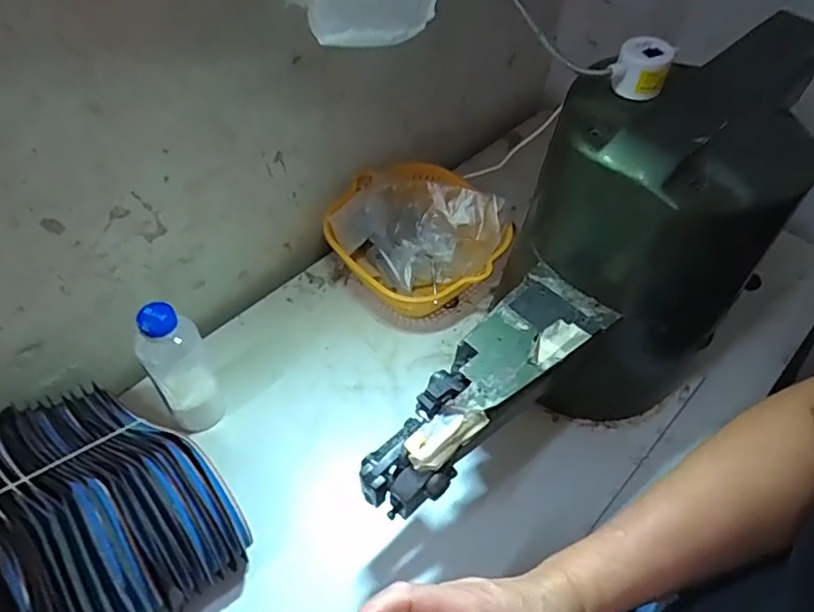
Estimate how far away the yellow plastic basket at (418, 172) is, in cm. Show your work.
Edge pixels: (358, 174), (479, 284)
Physical size ≈ 20.4 cm
Size in pixels = √((479 - 358)² + (284 - 174)²) = 164 px
Focal length ≈ 580 px
Depth = focal length · physical size / size in pixels = 580 · 20.4 / 164 = 72.1 cm
